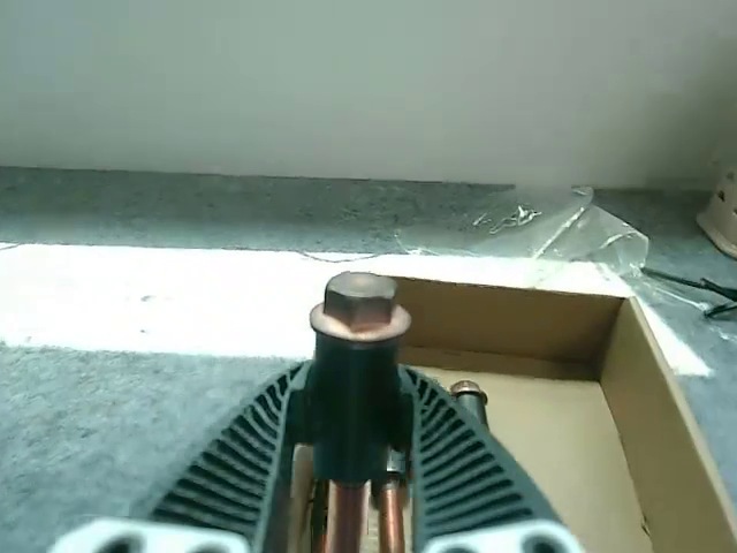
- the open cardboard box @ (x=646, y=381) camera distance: 234mm
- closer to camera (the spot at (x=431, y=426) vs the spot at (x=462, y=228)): The spot at (x=431, y=426)
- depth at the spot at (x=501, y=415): 260mm
